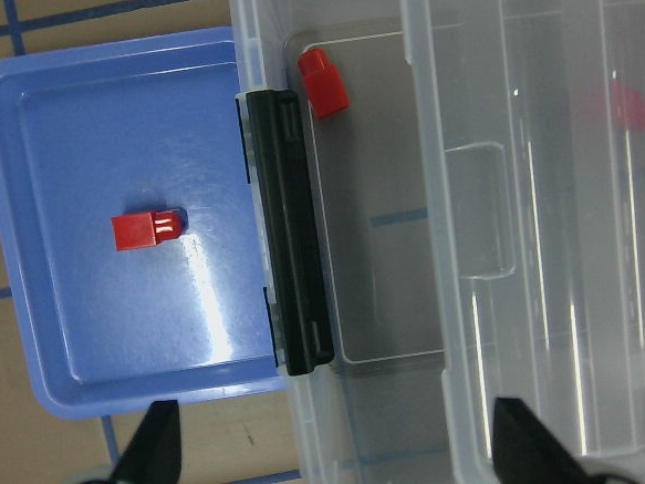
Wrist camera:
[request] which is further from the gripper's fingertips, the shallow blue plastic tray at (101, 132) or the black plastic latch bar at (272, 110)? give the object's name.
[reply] The shallow blue plastic tray
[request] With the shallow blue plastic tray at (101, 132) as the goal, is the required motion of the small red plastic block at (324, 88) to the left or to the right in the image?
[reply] Left
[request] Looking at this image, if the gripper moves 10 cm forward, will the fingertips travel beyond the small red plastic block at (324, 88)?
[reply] No
